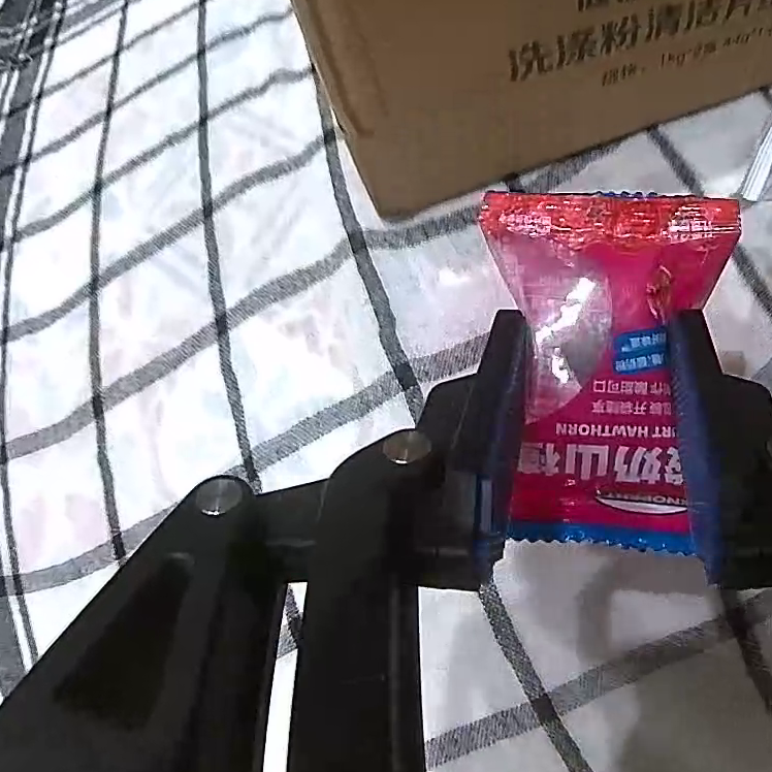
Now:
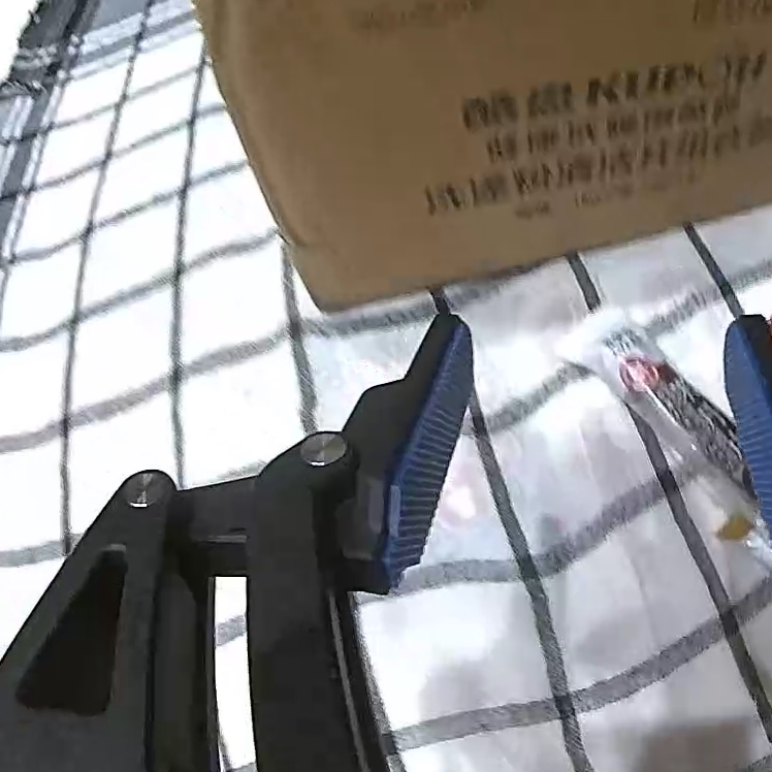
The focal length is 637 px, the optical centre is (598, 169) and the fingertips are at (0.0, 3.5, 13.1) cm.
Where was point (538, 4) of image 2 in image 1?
out of view
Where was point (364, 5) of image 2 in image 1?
out of view
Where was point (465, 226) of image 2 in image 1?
[547, 96]
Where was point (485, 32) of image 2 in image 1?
out of view
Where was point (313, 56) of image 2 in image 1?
out of view
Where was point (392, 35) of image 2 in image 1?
out of view
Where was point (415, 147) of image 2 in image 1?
out of view
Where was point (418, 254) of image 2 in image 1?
[495, 134]
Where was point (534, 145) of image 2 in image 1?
out of view
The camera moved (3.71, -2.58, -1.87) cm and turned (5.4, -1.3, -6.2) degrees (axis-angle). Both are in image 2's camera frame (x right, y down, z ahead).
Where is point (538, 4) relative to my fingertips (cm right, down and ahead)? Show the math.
Same point in image 1: out of view, so can't triangulate
Depth ≈ 16.4 cm
Right of the camera ≈ -1.6 cm
Down from the camera ≈ -4.4 cm
From the fingertips = (right, down, depth) − fingertips = (-1.6, -4.4, 16.4) − (0.0, 3.5, 13.1) = (-1.6, -7.9, 3.3) cm
Would closing now pinch that exact spot? no
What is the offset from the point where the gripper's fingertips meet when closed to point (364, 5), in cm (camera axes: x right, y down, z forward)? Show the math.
Same point in image 1: out of view, so can't triangulate
Depth ≈ 14.5 cm
Right of the camera ≈ -5.7 cm
Down from the camera ≈ -4.0 cm
From the fingertips = (right, down, depth) − fingertips = (-5.7, -4.0, 14.5) − (0.0, 3.5, 13.1) = (-5.7, -7.5, 1.4) cm
Would closing now pinch that exact spot? no
